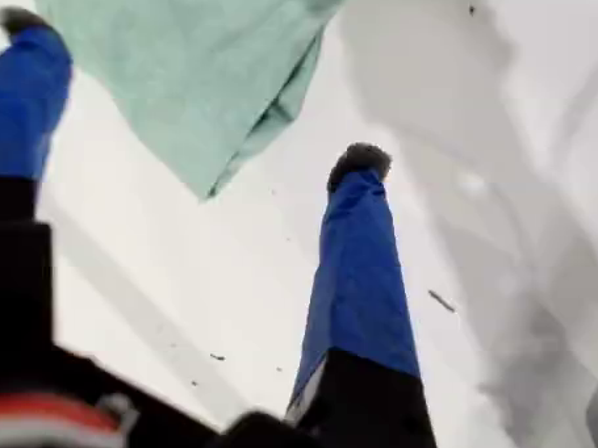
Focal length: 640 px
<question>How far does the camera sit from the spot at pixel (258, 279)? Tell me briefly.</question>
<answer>The camera sees the spot at pixel (258, 279) at a depth of 39.0 centimetres.</answer>
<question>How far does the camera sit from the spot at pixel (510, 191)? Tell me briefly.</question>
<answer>The camera sees the spot at pixel (510, 191) at a depth of 29.0 centimetres.</answer>
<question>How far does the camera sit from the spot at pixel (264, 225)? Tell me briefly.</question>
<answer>The camera sees the spot at pixel (264, 225) at a depth of 37.7 centimetres.</answer>
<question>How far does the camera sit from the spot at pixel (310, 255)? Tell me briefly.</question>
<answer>The camera sees the spot at pixel (310, 255) at a depth of 36.5 centimetres.</answer>
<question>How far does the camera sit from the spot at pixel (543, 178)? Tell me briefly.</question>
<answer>The camera sees the spot at pixel (543, 178) at a depth of 28.1 centimetres.</answer>
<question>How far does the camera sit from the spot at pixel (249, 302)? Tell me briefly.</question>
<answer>The camera sees the spot at pixel (249, 302) at a depth of 40.0 centimetres.</answer>
